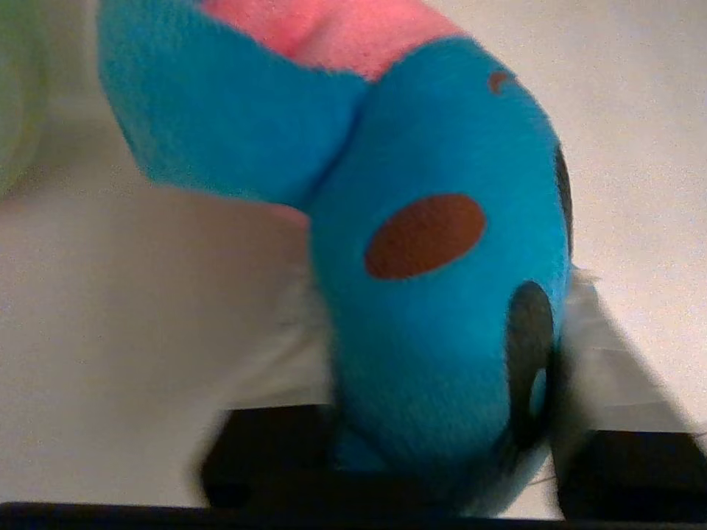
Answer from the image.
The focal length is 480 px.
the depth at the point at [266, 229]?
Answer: 8.2 inches
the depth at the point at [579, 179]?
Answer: 11.9 inches
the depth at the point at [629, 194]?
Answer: 12.5 inches
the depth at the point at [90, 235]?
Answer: 7.3 inches
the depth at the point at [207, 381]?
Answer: 7.3 inches
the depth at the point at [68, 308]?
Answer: 7.0 inches
